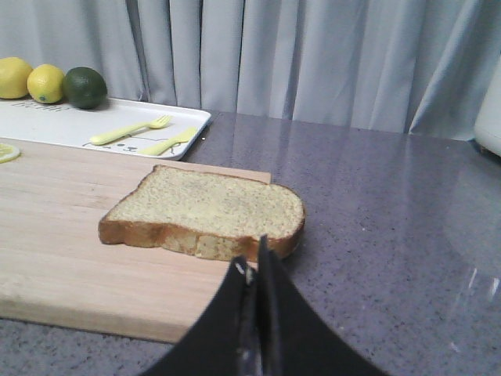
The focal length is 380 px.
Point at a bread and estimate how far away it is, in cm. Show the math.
Position in the image: (202, 215)
Endpoints: (118, 202), (302, 229)
Span in pixels = √((302 - 118)² + (229 - 202)²) = 186 px
Actual span ≈ 14.0 cm
Depth = focal length · actual span / span in pixels = 380 · 14.0 / 186 = 28.6 cm
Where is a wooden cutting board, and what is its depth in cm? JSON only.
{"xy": [63, 278], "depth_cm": 23.5}
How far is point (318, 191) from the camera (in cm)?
44.5
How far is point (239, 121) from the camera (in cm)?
71.7
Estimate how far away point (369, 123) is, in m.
0.76
